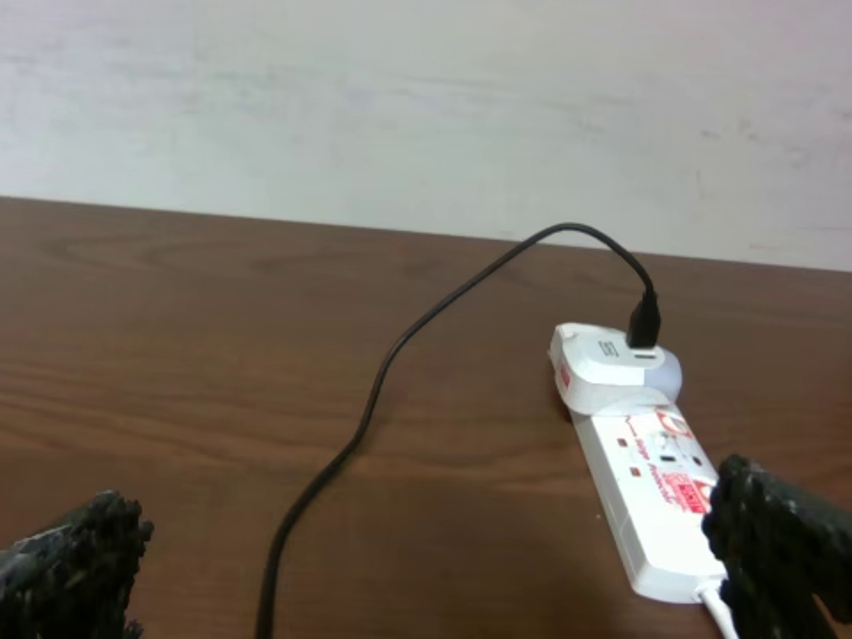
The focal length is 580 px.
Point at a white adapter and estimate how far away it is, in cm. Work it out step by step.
Position in the image: (618, 382)
Opposite edges: (601, 326), (694, 602)
Size in pixels = √((694 - 601)² + (602 - 326)²) = 291 px
Actual size ≈ 15.8 cm
Depth = focal length · actual size / size in pixels = 580 · 15.8 / 291 = 31.5 cm
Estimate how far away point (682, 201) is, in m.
0.60
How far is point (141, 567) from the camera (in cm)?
26.3
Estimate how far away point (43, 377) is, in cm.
37.1
